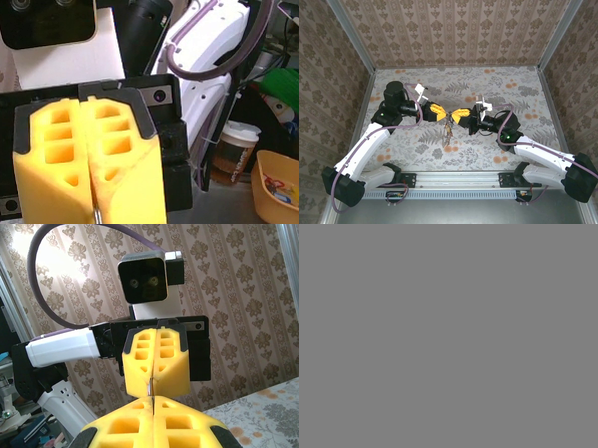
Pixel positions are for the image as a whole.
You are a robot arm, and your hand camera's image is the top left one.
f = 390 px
| the paper cup seen at x=241, y=152 camera distance | 86.4cm |
| grip width for the paper cup seen at x=241, y=152 | 7.7cm |
